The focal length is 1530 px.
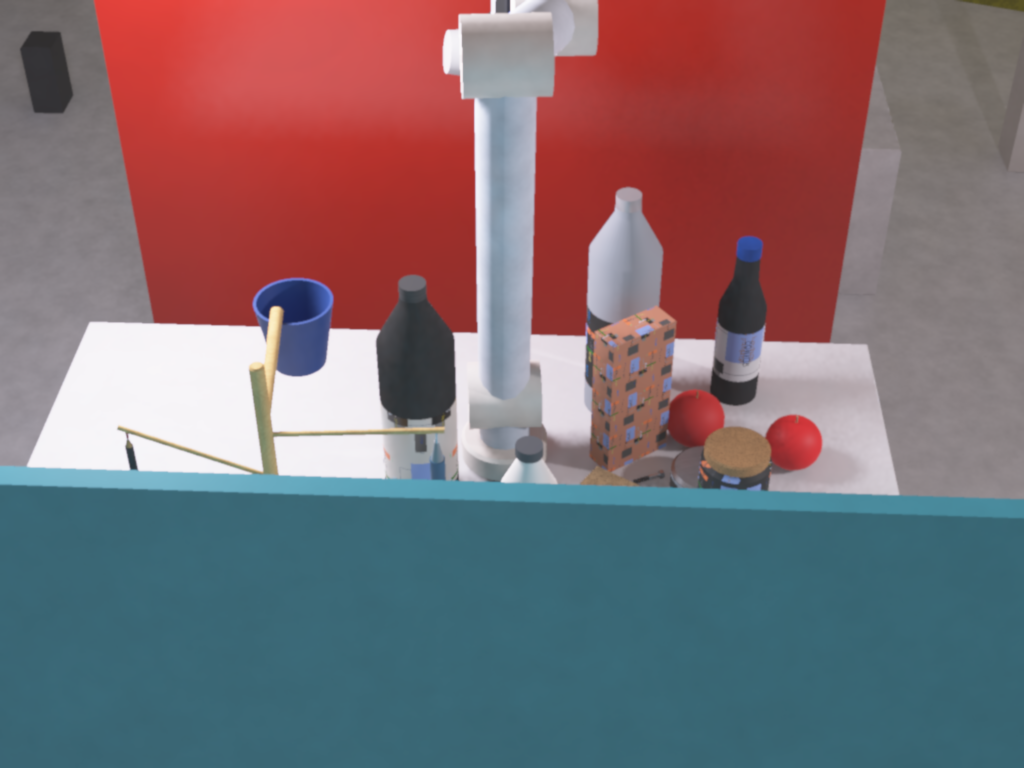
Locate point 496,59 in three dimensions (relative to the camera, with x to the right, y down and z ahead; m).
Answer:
(-0.014, -0.303, 1.432)

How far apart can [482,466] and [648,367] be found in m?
0.234

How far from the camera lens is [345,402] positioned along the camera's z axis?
197.7 cm

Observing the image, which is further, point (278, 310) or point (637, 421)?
point (637, 421)

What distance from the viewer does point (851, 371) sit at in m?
2.025

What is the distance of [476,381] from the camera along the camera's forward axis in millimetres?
1800

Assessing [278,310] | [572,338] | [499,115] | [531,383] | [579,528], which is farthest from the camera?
[572,338]

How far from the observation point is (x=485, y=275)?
1.659m

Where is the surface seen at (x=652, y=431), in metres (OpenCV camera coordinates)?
(0.172, 0.058, 1.876)

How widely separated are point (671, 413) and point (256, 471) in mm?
562

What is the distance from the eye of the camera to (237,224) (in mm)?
2345

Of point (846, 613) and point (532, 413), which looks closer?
point (846, 613)

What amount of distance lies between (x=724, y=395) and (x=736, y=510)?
871 mm

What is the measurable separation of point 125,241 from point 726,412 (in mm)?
2231

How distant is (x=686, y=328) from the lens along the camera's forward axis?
2428 millimetres

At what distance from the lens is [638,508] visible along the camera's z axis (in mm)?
1108

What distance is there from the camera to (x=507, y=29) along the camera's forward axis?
1.435 m
